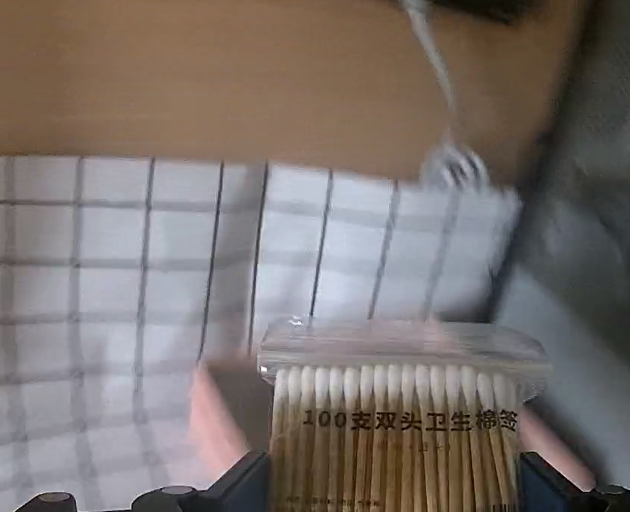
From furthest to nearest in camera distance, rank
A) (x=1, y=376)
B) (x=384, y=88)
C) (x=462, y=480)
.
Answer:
(x=384, y=88), (x=1, y=376), (x=462, y=480)

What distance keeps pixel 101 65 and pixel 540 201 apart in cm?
31.5

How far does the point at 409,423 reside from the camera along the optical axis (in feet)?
0.433

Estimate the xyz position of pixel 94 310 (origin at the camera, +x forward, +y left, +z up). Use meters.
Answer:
(0.351, 0.146, -0.032)

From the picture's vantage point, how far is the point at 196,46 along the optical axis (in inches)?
12.93

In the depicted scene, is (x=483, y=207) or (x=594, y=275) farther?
(x=483, y=207)

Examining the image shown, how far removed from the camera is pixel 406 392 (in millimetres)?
138

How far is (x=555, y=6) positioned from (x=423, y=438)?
1.319 ft

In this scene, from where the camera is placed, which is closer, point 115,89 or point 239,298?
point 115,89

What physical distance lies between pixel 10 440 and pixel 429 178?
13.88 inches

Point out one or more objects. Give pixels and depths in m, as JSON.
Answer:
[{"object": "pink box", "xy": [219, 410], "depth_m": 0.336}]

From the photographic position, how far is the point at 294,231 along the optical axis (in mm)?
404

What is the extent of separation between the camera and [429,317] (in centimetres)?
44.1

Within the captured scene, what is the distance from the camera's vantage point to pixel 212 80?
342 millimetres

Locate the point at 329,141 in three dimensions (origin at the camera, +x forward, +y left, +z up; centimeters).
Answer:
(39.0, -0.9, 8.0)

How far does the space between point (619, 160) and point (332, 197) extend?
198 mm

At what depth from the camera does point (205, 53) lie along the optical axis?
33.3 cm

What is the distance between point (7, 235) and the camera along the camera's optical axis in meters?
0.321
